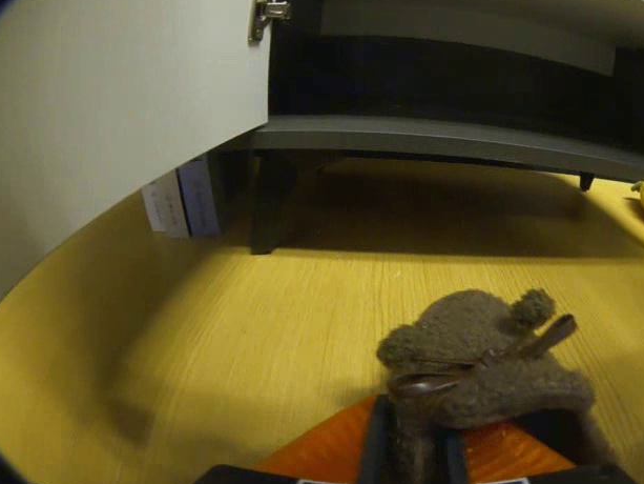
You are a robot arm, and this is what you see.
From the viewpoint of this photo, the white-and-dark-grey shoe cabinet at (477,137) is 22.3 cm away.
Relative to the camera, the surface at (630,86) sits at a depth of 28.5 cm.
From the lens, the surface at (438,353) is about 12.3 cm away.
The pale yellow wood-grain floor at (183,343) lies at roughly 21.8 cm from the camera.
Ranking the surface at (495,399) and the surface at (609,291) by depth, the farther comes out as the surface at (609,291).
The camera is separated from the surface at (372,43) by 42.6 cm.
